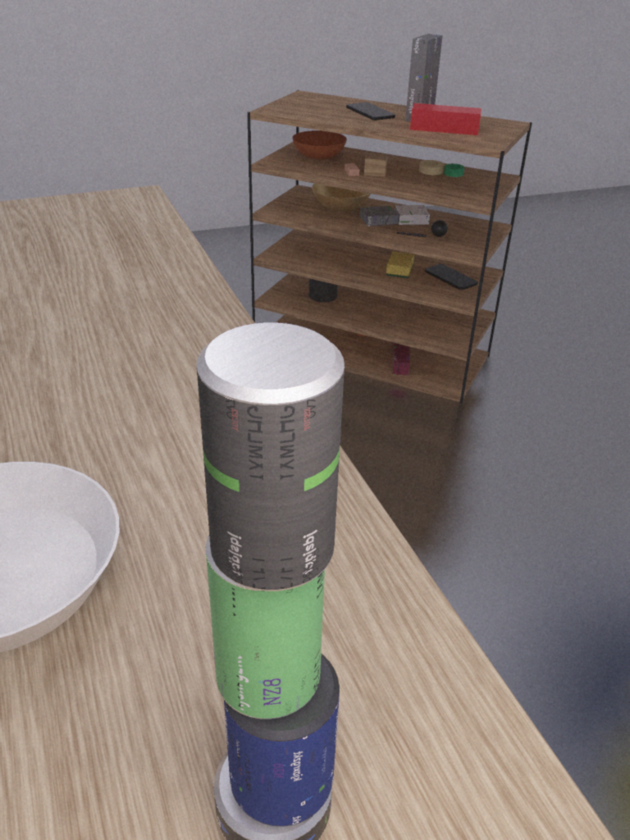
Which one's nearer, the can at (271, 452) or point (35, 514)?
The can at (271, 452).
Which one's nearer, point (39, 509) or point (304, 591)?
Point (304, 591).
Which one's nearer, point (299, 636) or point (84, 111)?
Point (299, 636).
Which one's nearer, point (463, 560) or point (273, 773)?
Point (273, 773).
What is the direct line distance between the can at (271, 452) and point (463, 560)? Write numbers in words.
One hundred thirty-six centimetres.
